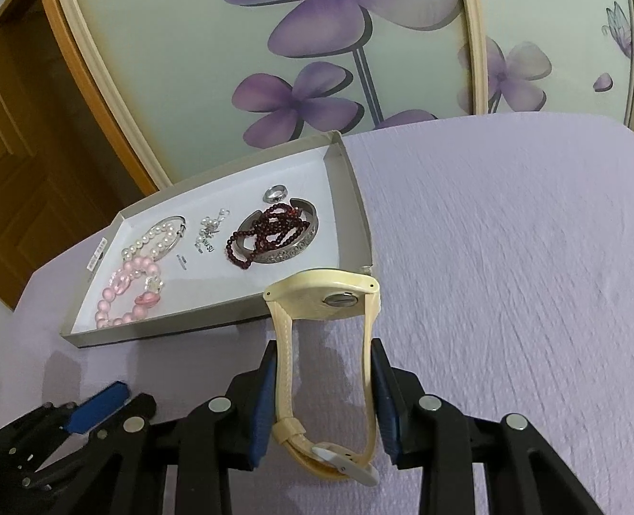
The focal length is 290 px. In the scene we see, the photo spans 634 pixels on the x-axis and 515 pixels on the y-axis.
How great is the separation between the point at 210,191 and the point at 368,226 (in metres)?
0.214

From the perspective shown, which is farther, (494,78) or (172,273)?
(494,78)

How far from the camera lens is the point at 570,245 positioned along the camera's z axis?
0.492ft

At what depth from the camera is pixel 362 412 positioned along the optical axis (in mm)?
129

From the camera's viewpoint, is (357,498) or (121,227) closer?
(357,498)

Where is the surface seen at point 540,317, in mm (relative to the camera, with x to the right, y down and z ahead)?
(126, 32, 129)

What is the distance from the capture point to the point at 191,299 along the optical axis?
213 millimetres

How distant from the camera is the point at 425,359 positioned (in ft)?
0.450

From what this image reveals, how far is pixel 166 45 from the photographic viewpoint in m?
0.441

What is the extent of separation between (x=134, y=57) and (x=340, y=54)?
17.78 inches

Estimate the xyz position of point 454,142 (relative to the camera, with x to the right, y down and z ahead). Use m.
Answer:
(0.141, -0.121, 0.265)

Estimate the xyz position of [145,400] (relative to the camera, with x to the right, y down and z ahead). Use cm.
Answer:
(-10.9, 8.8, 14.7)

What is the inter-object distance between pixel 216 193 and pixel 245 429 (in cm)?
28.5

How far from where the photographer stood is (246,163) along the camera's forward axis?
302 millimetres

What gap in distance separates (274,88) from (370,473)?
657mm

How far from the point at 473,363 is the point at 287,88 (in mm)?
618

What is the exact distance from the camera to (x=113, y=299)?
24.1cm

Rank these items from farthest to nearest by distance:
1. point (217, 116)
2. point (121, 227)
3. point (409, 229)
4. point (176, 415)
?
point (217, 116)
point (121, 227)
point (409, 229)
point (176, 415)

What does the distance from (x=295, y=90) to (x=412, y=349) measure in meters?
0.595

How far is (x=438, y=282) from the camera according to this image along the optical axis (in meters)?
0.166

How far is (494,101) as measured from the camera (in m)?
0.597

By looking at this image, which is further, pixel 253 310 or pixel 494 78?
pixel 494 78

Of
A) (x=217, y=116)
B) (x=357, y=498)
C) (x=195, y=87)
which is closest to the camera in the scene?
(x=357, y=498)
